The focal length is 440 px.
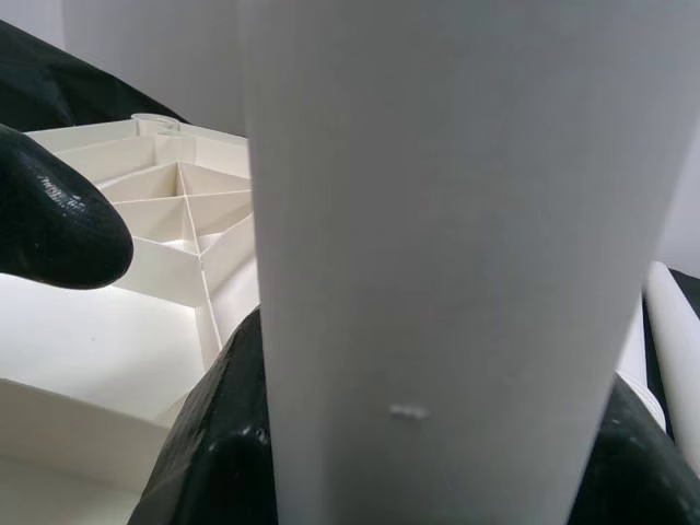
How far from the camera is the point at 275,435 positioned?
6.0 cm

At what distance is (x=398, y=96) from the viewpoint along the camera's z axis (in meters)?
0.04

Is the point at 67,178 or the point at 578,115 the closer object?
the point at 578,115

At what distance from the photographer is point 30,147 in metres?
0.08

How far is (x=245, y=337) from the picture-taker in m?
0.07

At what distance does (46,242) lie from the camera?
3.22 inches

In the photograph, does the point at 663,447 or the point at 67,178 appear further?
the point at 67,178

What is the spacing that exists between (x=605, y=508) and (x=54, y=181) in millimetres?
106

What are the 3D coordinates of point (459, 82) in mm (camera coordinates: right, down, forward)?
(10, -16, 41)

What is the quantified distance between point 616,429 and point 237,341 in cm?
5.6

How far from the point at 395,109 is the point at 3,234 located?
77 mm

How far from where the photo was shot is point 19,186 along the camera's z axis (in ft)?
0.26

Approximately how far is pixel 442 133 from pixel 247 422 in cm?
4.3

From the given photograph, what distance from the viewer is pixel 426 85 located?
0.137 ft

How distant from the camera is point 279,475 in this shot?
0.06 meters

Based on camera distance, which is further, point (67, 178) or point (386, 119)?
point (67, 178)

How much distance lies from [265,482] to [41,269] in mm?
60

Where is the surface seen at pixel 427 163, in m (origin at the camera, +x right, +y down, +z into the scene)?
(0.008, -0.009, 0.044)

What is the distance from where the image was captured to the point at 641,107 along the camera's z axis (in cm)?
4.4

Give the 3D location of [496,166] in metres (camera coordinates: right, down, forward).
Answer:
(0.014, -0.009, 0.044)
